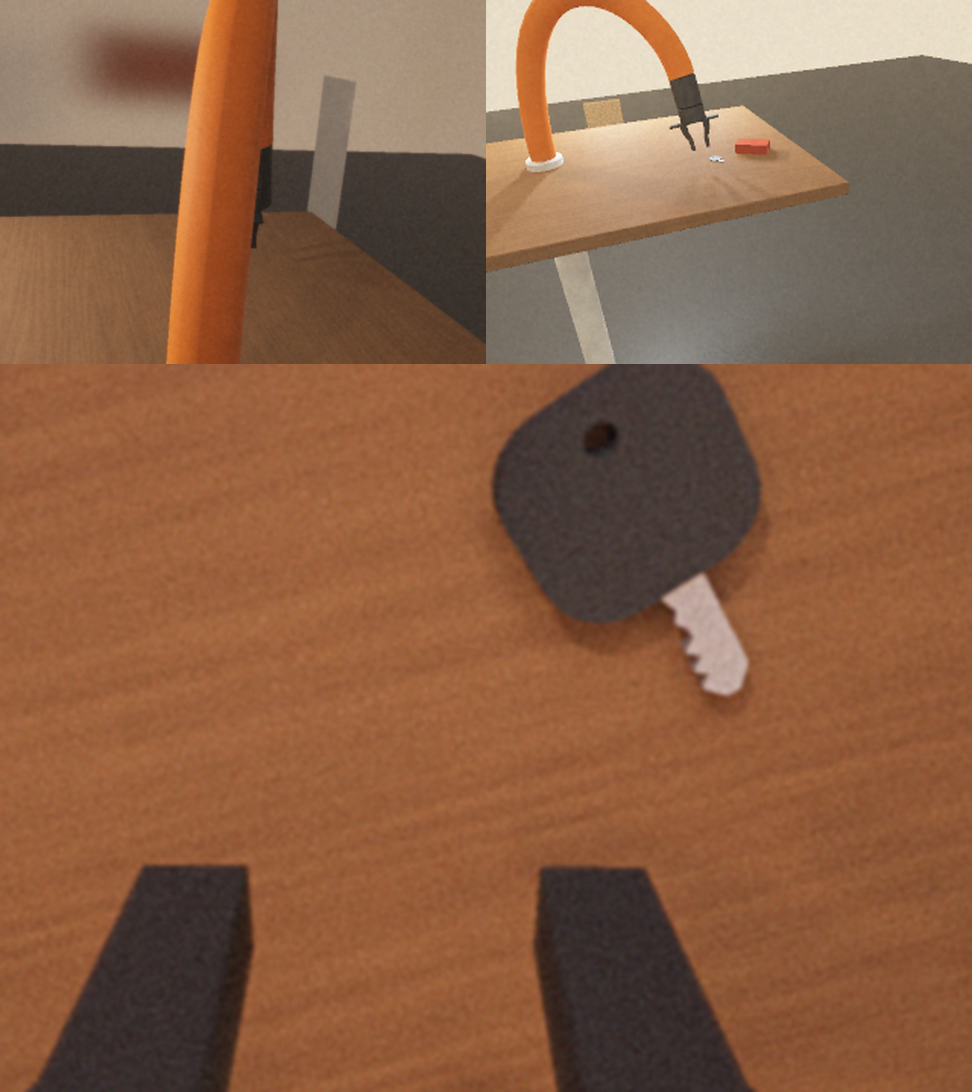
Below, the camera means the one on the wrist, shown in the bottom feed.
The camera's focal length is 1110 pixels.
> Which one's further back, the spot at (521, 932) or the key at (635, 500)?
the spot at (521, 932)
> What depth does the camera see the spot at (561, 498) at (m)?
0.125 metres
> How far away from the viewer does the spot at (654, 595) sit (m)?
0.135 metres
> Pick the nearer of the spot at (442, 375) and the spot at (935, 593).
the spot at (442, 375)
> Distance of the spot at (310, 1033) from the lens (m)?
0.168 metres
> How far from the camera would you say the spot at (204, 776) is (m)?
0.138 metres
